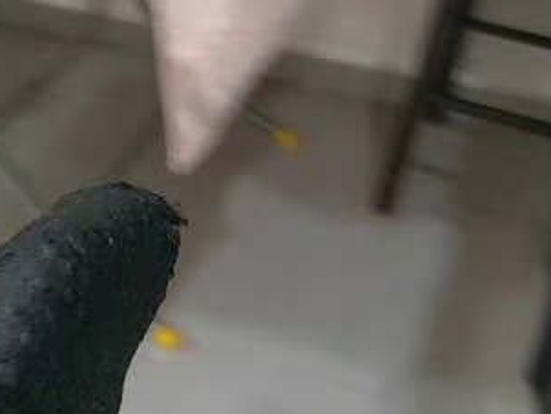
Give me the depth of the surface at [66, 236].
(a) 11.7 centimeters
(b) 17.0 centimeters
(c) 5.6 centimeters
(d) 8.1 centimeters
(d) 8.1 centimeters
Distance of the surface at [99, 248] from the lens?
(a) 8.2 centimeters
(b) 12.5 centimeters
(a) 8.2 centimeters
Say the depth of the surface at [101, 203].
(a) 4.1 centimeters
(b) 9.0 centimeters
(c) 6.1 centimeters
(b) 9.0 centimeters
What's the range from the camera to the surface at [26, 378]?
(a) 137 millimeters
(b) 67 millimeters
(b) 67 millimeters
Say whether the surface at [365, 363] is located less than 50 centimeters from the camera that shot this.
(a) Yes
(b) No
(b) No
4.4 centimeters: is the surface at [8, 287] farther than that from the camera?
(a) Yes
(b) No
(a) Yes
